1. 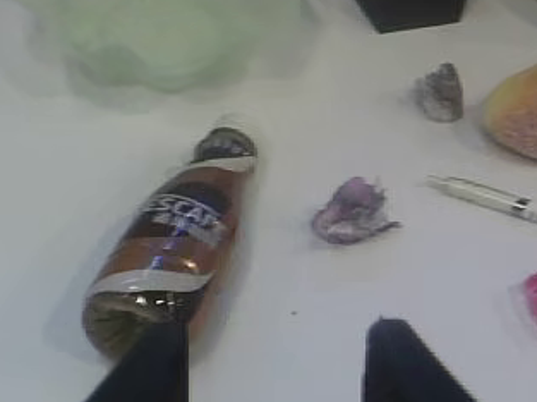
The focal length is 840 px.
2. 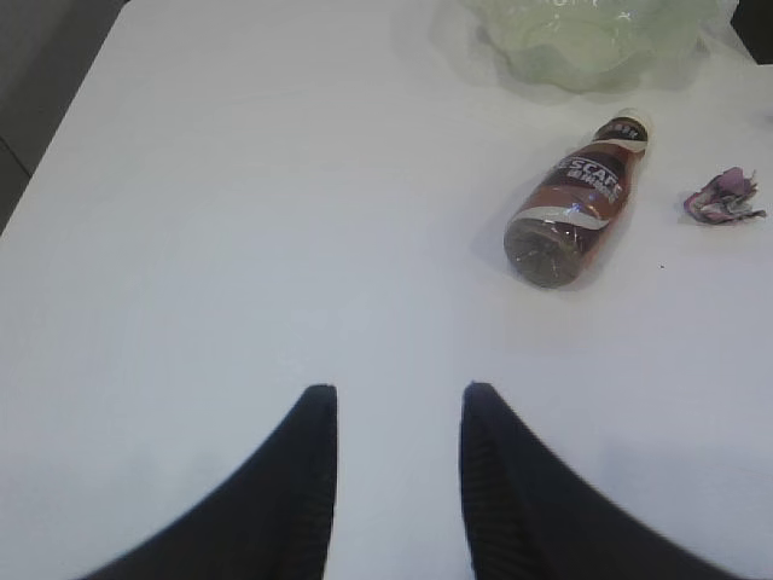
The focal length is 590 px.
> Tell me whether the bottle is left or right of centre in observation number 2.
right
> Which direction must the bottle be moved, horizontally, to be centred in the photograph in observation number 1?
right
